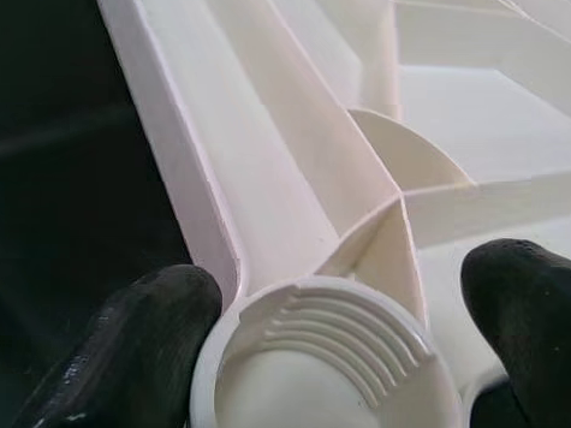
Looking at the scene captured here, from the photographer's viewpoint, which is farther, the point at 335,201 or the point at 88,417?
the point at 335,201

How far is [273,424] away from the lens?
99 mm

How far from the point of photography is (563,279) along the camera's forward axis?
0.072 m

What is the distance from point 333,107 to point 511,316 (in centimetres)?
9.9

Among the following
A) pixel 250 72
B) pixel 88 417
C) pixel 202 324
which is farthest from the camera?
pixel 250 72

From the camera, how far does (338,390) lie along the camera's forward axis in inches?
4.14

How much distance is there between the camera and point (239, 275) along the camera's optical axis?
0.341 ft

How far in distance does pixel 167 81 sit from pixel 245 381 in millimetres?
91

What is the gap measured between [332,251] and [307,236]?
13 millimetres

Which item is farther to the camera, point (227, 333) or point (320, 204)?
point (320, 204)

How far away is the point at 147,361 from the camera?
66 millimetres

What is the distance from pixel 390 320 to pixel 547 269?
0.032 m

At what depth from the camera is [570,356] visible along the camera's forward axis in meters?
0.064

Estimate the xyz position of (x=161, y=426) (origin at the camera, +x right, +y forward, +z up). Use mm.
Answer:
(-17, 67, -30)

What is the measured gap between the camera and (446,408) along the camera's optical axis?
0.090 metres

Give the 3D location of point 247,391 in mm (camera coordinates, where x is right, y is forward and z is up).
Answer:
(-8, 101, -37)

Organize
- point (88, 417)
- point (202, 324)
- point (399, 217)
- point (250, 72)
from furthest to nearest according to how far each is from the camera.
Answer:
point (250, 72)
point (399, 217)
point (202, 324)
point (88, 417)

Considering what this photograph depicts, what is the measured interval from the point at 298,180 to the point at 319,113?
1.07 inches

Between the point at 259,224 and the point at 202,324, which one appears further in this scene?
the point at 259,224

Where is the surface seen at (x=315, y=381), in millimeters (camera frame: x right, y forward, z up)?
(7, 105, -37)

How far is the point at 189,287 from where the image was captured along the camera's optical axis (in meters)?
0.085

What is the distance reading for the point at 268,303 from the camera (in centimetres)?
9.5

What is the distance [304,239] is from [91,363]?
0.266ft
